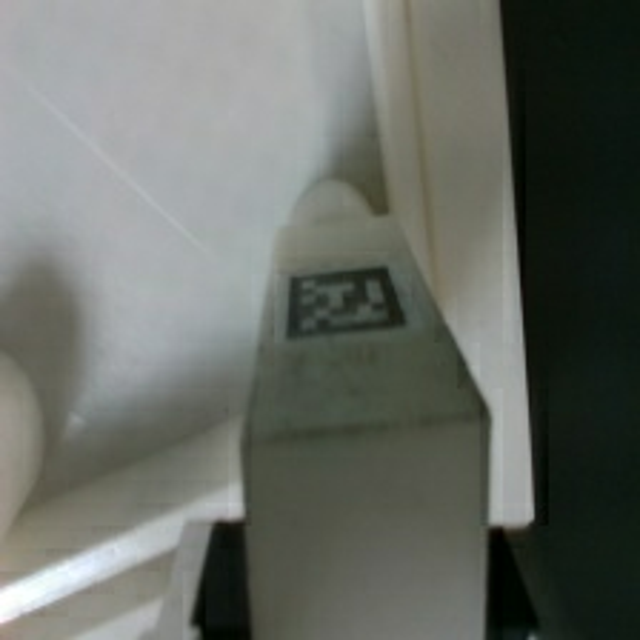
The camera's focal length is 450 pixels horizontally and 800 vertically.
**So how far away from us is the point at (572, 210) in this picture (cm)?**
Approximately 14.4 centimetres.

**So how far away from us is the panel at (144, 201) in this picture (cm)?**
Approximately 13.5 centimetres.

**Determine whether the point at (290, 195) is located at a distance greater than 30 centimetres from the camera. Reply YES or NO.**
NO.

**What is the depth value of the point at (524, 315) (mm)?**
Approximately 150 millimetres.

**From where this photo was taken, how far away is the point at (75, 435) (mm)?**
Approximately 148 millimetres.

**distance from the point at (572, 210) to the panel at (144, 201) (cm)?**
Approximately 13.3 centimetres.

